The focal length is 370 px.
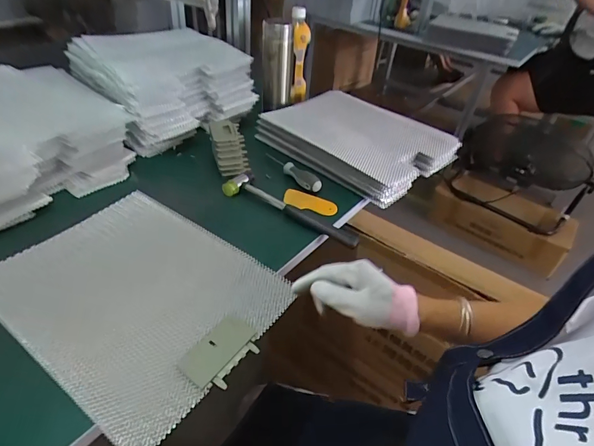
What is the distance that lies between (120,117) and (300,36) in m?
0.439

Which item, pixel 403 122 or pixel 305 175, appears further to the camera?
pixel 403 122

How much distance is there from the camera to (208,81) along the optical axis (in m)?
0.723

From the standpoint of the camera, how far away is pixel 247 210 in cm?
62.5

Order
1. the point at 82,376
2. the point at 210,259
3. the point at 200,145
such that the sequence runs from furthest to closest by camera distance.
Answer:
the point at 200,145 > the point at 210,259 > the point at 82,376

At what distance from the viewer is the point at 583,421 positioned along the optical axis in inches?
8.09

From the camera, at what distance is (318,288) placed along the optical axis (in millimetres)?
402

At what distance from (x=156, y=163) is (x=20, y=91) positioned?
0.867ft

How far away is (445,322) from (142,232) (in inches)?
16.91

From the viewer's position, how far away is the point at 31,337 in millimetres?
402

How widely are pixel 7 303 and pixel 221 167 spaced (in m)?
0.366

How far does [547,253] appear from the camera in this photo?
4.956ft

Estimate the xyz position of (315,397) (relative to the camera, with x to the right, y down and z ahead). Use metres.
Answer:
(0.030, 0.280, 0.599)

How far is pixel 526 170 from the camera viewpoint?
1417mm

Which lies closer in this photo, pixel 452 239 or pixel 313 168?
pixel 313 168

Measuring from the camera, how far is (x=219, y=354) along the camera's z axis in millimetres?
408

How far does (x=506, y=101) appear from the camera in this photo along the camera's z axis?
1.708 metres

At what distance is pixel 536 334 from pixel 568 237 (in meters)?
1.485

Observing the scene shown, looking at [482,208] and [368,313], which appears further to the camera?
[482,208]

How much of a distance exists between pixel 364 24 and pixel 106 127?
162.4cm

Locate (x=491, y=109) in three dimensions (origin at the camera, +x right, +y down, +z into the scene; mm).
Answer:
(906, -530, 1734)

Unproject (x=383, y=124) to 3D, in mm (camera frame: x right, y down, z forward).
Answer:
(209, -237, 894)

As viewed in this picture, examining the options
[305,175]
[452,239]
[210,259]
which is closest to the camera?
[210,259]
